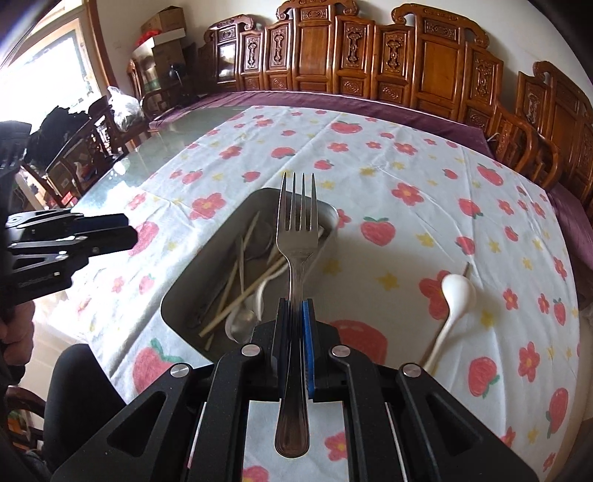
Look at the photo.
Could you estimate how much farther the surface at <129, 123> is from the camera than the surface at <245, 359>? Report lengths in cm.
Answer:
~113.6 cm
Camera distance of the surface at <149, 83>? Report lengths in cm.
Answer:
~118.5 cm
Estimate the distance between the camera and the surface at <224, 195>. Report lengths in cm.
Answer:
~38.2 cm
Please report the distance between the lens and the surface at <268, 119>. Report lengths in cm.
Answer:
~58.7 cm
Can you tell if the surface at <450, 232> is closer to the camera than the surface at <291, 124>?
Answer:
Yes
If I drew a straight line from the surface at <129, 123> to the surface at <224, 195>, how long would it be? Report lengths in cm.
Answer:
~167.4 cm
What distance is there between the surface at <450, 232> and the surface at <245, 359>? Report lengths in cm.
Answer:
~33.7 cm
